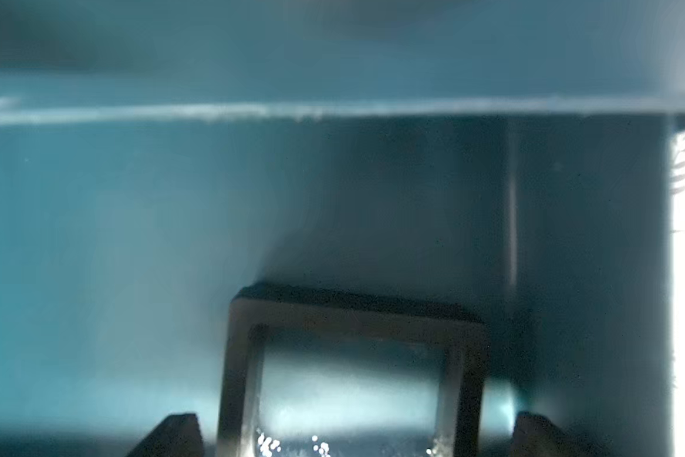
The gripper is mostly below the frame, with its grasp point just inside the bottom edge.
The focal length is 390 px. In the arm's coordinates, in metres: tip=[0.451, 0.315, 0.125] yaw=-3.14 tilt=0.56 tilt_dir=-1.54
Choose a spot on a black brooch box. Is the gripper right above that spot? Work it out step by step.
Black brooch box: at (348, 407)
Spot straight below the gripper: (358, 398)
Error right in the picture ≈ -0.003 m
Error up in the picture ≈ -0.003 m
Picture right, in the arm's axes = (cos(yaw), sin(yaw)) = (cos(-3.14), sin(-3.14)) = (-1.000, -0.002)
Picture up, in the arm's axes = (-sin(yaw), cos(yaw)) = (0.002, -1.000)
Move = error right × picture right + error up × picture up = -0.003 × (-1.000, -0.002) + (-0.003) × (0.002, -1.000) = (0.003, 0.003) m
New position = tip + move = (0.451, 0.315) + (0.003, 0.003) = (0.454, 0.318) m
Length of the move = √(0.003² + 0.003²) = 0.004 m
Lined up (within 0.02 m)? 0.004 < 0.02, so yes
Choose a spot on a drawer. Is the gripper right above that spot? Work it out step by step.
Drawer: at (101, 268)
Spot straight below the gripper: (358, 398)
Error right in the picture ≈ -0.082 m
Error up in the picture ≈ 0.037 m
Picture right, in the arm's axes = (cos(yaw), sin(yaw)) = (cos(-3.14), sin(-3.14)) = (-1.000, -0.002)
Picture up, in the arm's axes = (-sin(yaw), cos(yaw)) = (0.002, -1.000)
Move = error right × picture right + error up × picture up = -0.082 × (-1.000, -0.002) + 0.037 × (0.002, -1.000) = (0.082, -0.037) m
New position = tip + move = (0.451, 0.315) + (0.082, -0.037) = (0.533, 0.278) m
Length of the move = √(0.082² + (-0.037)²) = 0.090 m
Lined up (within 0.02 m)? 0.090 ≥ 0.02, so no
